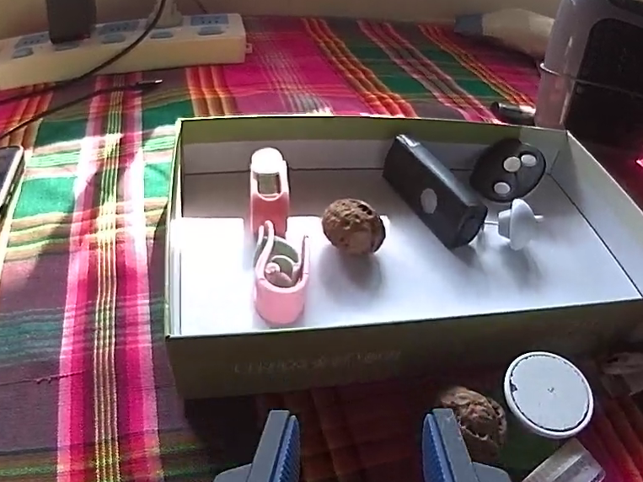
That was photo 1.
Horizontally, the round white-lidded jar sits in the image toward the right.
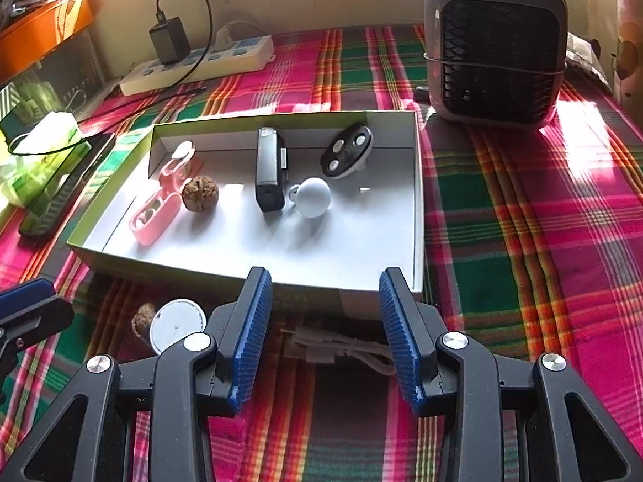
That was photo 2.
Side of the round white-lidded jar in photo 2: left.
